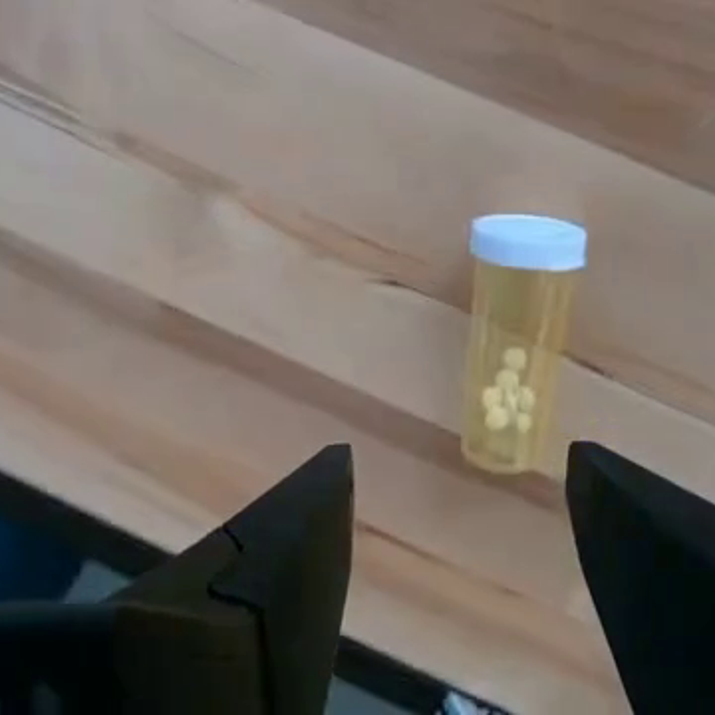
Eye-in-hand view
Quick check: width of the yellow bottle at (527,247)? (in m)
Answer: A grasp on the yellow bottle at (527,247) requires a jaw opening of about 0.025 m.
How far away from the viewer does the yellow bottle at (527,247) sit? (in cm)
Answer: From the lens, the yellow bottle at (527,247) is about 15.7 cm away.
